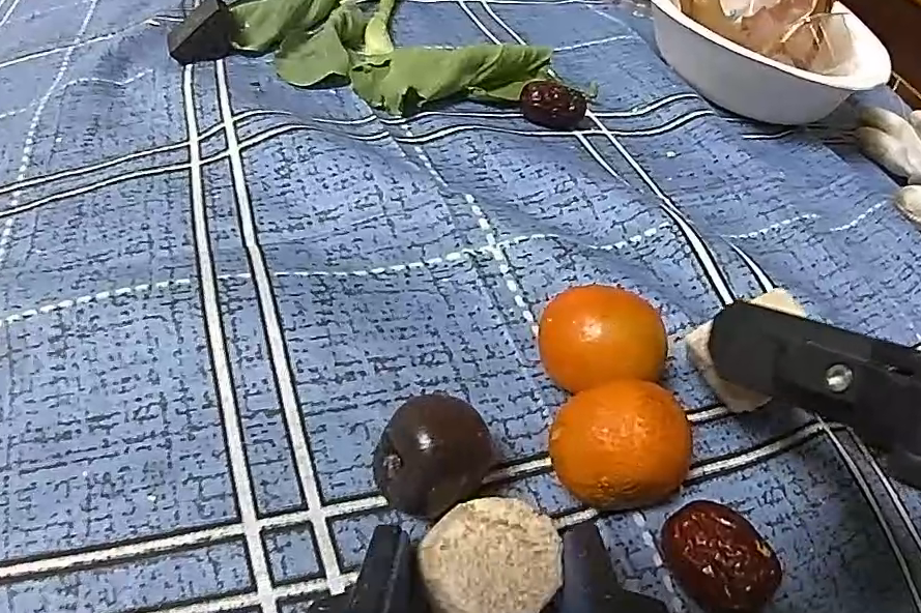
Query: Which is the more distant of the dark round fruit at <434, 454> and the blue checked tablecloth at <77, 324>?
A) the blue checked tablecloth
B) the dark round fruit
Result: A) the blue checked tablecloth
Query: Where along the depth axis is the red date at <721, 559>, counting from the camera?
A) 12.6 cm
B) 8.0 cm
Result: A) 12.6 cm
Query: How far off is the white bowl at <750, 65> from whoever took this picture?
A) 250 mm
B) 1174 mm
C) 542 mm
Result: A) 250 mm
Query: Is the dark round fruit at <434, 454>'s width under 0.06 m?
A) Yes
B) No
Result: A) Yes
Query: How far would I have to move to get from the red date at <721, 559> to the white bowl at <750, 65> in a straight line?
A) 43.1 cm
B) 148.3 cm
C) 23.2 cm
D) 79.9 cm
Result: C) 23.2 cm
